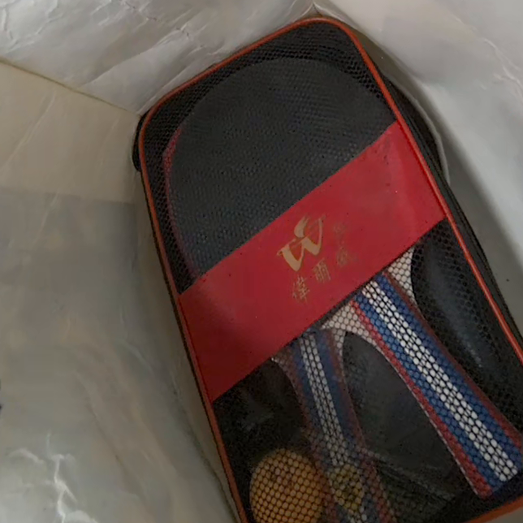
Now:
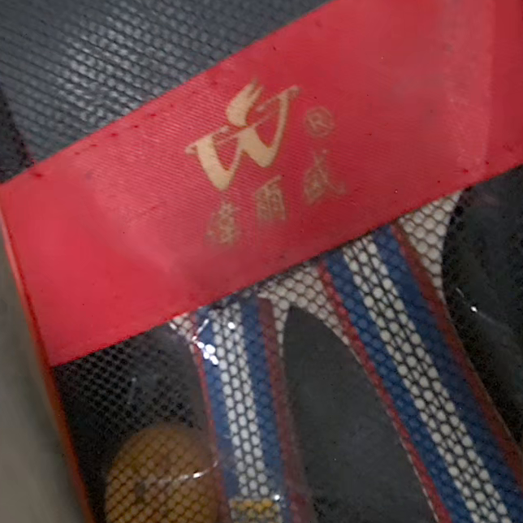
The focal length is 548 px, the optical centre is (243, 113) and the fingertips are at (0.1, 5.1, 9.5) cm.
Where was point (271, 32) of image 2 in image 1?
[309, 192]
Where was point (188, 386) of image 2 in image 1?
[292, 397]
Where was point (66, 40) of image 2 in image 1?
[213, 213]
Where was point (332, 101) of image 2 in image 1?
[342, 217]
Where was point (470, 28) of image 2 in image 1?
[396, 174]
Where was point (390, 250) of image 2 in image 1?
[385, 283]
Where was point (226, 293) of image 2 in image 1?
[306, 327]
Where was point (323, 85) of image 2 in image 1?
[336, 211]
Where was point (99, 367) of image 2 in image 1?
[241, 393]
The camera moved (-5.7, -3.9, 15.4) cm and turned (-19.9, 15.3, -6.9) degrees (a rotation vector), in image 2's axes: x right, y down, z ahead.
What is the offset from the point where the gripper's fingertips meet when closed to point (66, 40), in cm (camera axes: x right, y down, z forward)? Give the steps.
In image 1: (213, 213)
Lens distortion: small, but non-square pixels can throw off triangulation
Depth by eye ≈ 14.8 cm
Right of the camera ≈ -4.8 cm
Down from the camera ≈ -1.8 cm
Offset = (right, down, depth) - fingertips = (-4.8, -1.8, 14.8) - (0.1, 5.1, 9.5) = (-4.9, -6.9, 5.3) cm
Between the fingers? no
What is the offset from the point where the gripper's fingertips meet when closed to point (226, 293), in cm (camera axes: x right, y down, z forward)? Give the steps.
In image 1: (306, 327)
Lens distortion: small, but non-square pixels can throw off triangulation
Depth by eye ≈ 15.5 cm
Right of the camera ≈ -0.5 cm
Down from the camera ≈ 4.8 cm
Offset = (right, down, depth) - fingertips = (-0.5, 4.8, 15.5) - (0.1, 5.1, 9.5) = (-0.6, -0.3, 6.0) cm
Between the fingers? no
